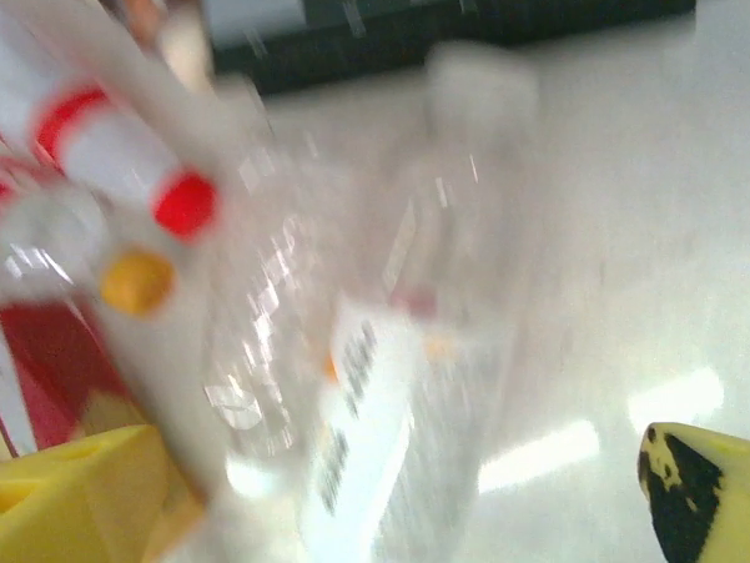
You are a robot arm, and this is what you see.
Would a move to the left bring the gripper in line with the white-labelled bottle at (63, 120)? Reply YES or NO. YES
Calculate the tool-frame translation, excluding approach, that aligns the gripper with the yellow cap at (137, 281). left 11.1cm, down 2.6cm
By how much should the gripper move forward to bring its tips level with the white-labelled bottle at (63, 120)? approx. 14.5cm
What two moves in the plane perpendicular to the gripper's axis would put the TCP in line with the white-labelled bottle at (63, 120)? left 14.3cm, up 3.6cm
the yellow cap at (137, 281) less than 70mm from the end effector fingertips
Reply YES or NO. NO
